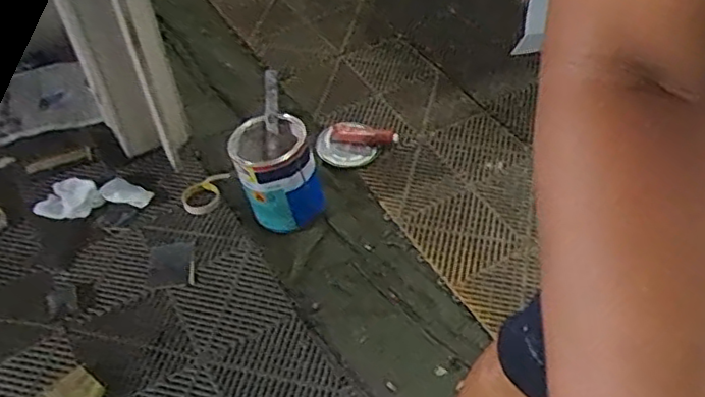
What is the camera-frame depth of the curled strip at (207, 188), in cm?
153.8
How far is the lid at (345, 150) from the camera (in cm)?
163.4
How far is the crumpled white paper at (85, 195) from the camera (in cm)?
152.3
